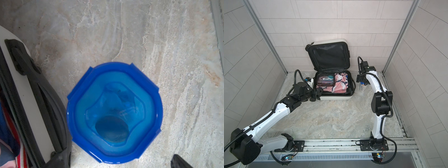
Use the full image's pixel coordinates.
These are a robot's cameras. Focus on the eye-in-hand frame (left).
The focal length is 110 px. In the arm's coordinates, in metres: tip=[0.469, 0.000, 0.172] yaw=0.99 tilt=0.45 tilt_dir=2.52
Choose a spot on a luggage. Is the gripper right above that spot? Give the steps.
Luggage: at (18, 86)
Going straight down, the gripper lands at: (112, 154)
Error right in the image ≈ -0.128 m
Error up in the image ≈ 0.063 m
Image right, in the arm's axes = (cos(yaw), sin(yaw)) = (cos(0.99), sin(0.99)) = (0.549, 0.836)
Image up, in the arm's axes = (-sin(yaw), cos(yaw)) = (-0.836, 0.549)
Move = error right * image right + error up * image up = -0.128 * (0.549, 0.836) + 0.063 * (-0.836, 0.549) = (-0.123, -0.072) m
New position = tip + move = (0.469, 0.000) + (-0.123, -0.072) = (0.346, -0.072) m
Distance to move = sqrt((-0.123)^2 + (-0.072)^2) = 0.143 m
Lined up (within 0.02 m)? 0.143 >= 0.02, so no
